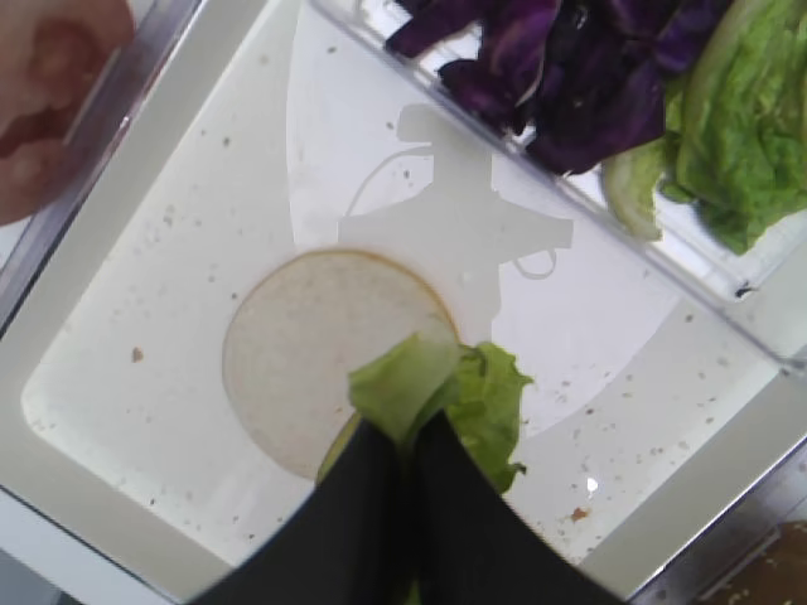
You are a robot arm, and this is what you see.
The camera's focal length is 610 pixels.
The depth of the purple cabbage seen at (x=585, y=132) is 20 cm.
